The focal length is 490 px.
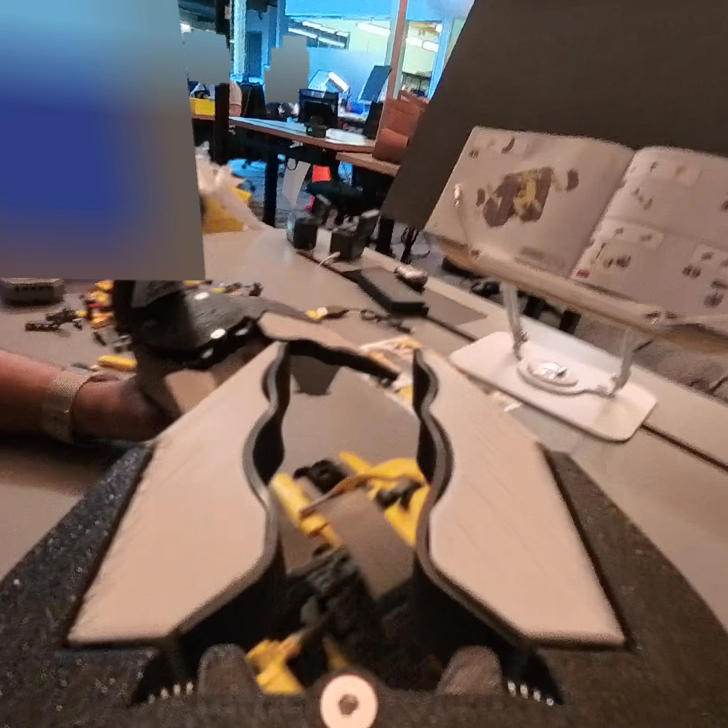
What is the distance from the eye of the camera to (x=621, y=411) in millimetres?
562

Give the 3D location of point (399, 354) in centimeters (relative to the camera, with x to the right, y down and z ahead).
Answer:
(4.4, -0.7, 62.0)

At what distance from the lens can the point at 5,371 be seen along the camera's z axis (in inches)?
14.24

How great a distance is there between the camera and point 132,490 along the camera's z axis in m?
0.082

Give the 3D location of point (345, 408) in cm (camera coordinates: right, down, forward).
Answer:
(-1.9, 4.9, 49.1)

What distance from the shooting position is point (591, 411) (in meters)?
0.552

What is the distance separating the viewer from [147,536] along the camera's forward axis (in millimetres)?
74

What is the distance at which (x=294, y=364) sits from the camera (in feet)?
1.149

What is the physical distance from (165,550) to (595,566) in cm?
6.4

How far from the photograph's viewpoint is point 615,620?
6.2 cm

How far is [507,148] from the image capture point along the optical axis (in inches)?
21.68

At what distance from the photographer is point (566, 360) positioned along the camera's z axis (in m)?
0.670

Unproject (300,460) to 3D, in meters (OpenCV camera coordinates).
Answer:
(-0.054, 0.085, 0.406)
